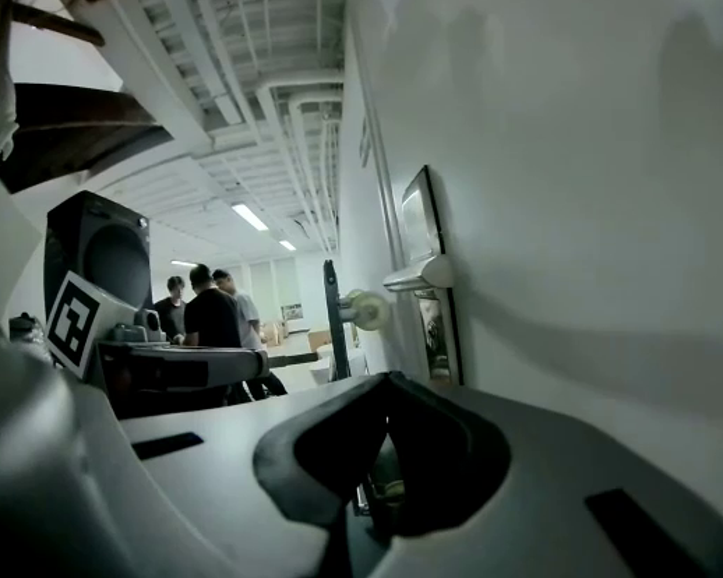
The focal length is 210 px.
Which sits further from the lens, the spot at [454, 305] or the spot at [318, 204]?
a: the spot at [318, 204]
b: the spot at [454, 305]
a
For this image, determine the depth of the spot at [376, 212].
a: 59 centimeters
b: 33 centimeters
a
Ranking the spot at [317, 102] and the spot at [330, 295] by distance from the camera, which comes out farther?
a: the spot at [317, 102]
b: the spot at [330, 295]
a
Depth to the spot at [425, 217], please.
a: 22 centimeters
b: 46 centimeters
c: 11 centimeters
a
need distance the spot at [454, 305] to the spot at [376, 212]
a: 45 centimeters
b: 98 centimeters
a
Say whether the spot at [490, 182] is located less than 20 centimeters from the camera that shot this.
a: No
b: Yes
b
